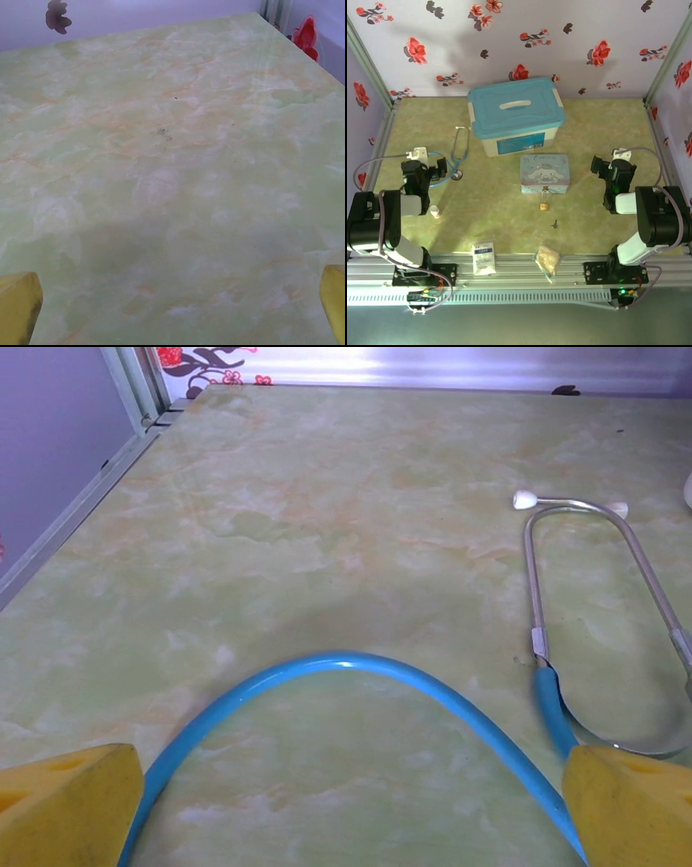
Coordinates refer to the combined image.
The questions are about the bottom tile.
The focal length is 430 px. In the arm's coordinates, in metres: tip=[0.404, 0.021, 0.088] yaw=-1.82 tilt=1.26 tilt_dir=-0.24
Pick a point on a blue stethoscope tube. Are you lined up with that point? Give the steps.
Blue stethoscope tube: at (355, 662)
Going straight down, the gripper lands at: (356, 835)
Gap right in the image ~ 0.000 m
Gap up in the image ~ 0.069 m
Image right, in the arm's axes = (cos(yaw), sin(yaw)) = (cos(-1.82), sin(-1.82)) = (-0.247, -0.969)
Image up, in the arm's axes = (-sin(yaw), cos(yaw)) = (0.969, -0.247)
Move = gap right * image right + gap up * image up = 0.000 * (-0.247, -0.969) + 0.069 * (0.969, -0.247) = (0.067, -0.017) m
New position = tip + move = (0.404, 0.021) + (0.067, -0.017) = (0.471, 0.004) m
Distance to move = sqrt(0.067**2 + (-0.017)**2) = 0.069 m
Lined up (within 0.02 m)? 0.069 >= 0.02, so no
